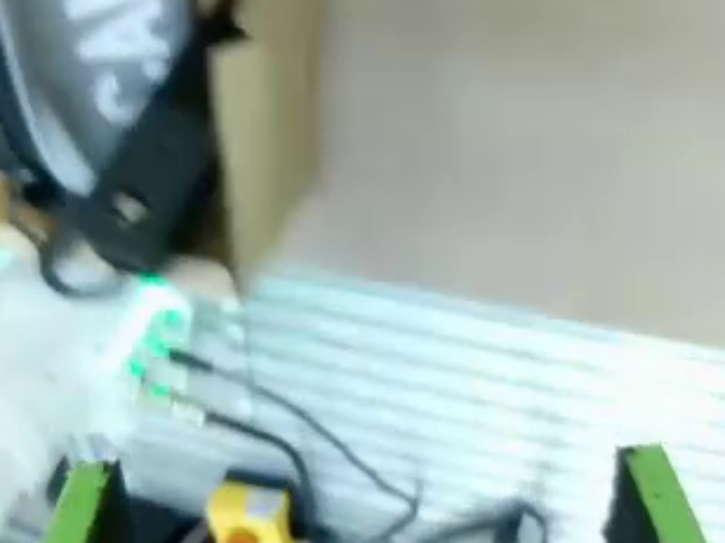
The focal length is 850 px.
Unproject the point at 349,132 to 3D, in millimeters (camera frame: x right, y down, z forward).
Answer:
(-5, -59, 360)

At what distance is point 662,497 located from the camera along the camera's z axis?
0.12 metres

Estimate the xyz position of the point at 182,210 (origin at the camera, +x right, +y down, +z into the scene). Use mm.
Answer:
(-62, -21, 291)

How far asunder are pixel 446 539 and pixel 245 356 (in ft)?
0.85

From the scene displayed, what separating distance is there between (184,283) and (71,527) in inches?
8.49

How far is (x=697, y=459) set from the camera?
0.62m

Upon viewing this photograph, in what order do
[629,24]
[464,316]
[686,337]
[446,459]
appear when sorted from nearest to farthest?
[629,24] < [686,337] < [464,316] < [446,459]

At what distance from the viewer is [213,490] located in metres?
0.84

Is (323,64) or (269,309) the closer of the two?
(323,64)

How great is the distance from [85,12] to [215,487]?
2.035 ft

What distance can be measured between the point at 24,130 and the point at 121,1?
0.07 m

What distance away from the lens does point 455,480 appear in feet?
2.37

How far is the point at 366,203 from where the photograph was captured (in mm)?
383

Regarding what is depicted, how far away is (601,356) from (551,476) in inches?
5.73

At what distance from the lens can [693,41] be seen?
0.29 metres

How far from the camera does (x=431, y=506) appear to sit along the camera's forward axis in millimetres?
755

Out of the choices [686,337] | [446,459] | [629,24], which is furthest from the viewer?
[446,459]

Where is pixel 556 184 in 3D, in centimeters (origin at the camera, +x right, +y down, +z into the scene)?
(8.0, -3.6, 34.7)

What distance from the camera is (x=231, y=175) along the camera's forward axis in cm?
28.5

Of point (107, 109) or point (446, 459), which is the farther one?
point (446, 459)

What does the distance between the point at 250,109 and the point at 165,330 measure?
1.329 feet

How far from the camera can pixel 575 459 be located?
661 mm
